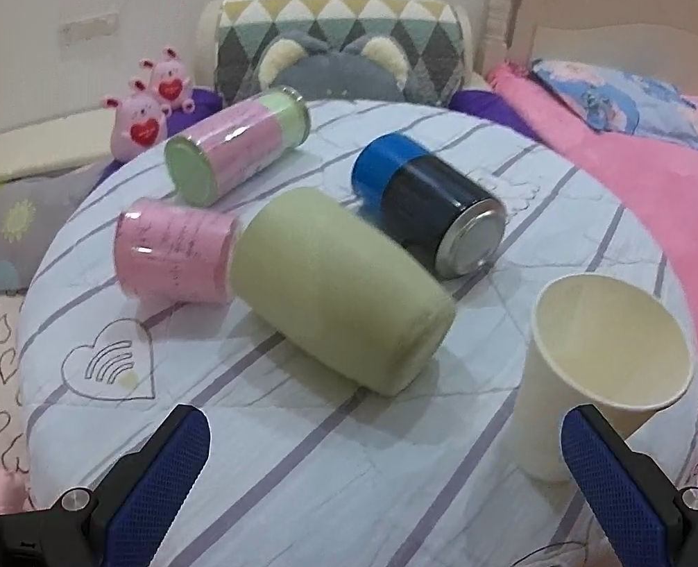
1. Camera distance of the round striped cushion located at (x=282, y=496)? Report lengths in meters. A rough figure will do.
From the viewpoint of this photo, the round striped cushion located at (x=282, y=496) is 0.18 meters away.
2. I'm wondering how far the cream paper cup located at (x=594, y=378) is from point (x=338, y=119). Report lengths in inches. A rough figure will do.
distance from point (x=338, y=119) to the cream paper cup located at (x=594, y=378) is roughly 16 inches
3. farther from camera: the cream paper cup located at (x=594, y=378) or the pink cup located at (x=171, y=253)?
Ranking the cream paper cup located at (x=594, y=378) and the pink cup located at (x=171, y=253) by depth, the farther comes out as the pink cup.
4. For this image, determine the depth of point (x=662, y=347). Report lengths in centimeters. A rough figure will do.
From the viewpoint of this photo, point (x=662, y=347) is 14 centimeters away.
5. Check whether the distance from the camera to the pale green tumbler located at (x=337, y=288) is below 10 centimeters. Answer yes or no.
no
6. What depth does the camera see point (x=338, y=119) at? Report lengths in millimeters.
The range from the camera to point (x=338, y=119) is 478 millimeters.
